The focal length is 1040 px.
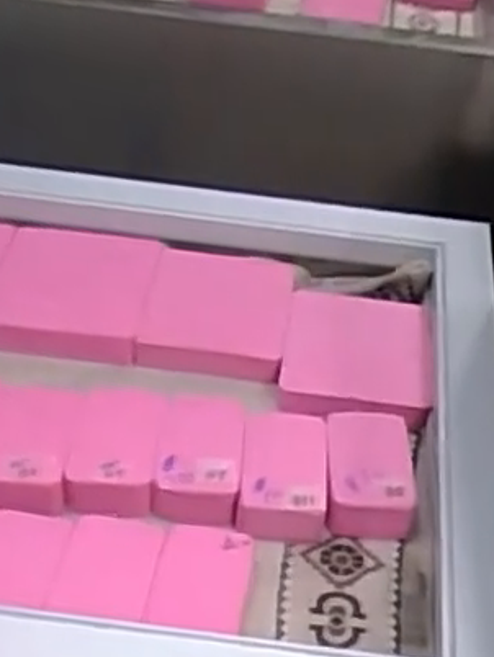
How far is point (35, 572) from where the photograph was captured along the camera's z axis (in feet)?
1.71

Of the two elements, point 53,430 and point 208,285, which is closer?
point 53,430

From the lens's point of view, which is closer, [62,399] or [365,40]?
[62,399]

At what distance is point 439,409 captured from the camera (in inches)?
24.32

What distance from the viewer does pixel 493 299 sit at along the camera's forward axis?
66.9 centimetres

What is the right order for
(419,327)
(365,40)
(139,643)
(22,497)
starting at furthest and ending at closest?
(365,40) > (419,327) > (22,497) > (139,643)

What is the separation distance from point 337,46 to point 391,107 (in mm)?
73

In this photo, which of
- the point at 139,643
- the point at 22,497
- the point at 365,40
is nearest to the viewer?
the point at 139,643

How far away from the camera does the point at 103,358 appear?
0.65 m

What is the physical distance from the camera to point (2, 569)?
1.705 ft

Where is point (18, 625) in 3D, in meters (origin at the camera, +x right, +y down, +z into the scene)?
(-0.099, 0.130, 0.454)

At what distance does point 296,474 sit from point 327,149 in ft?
1.31

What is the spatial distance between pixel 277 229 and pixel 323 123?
17.2 centimetres

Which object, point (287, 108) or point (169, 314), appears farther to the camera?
point (287, 108)

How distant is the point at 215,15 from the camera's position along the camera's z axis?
827 mm

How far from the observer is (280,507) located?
538 millimetres

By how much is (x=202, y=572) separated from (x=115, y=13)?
497 mm

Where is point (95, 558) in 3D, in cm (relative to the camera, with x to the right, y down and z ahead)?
(-7.6, 11.6, 52.5)

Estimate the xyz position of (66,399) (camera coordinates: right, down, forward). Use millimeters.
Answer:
(-100, 40, 582)

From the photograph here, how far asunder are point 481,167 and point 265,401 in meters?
0.36

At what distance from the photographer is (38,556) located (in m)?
0.53

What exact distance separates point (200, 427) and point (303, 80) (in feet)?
1.21

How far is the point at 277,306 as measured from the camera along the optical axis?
699mm
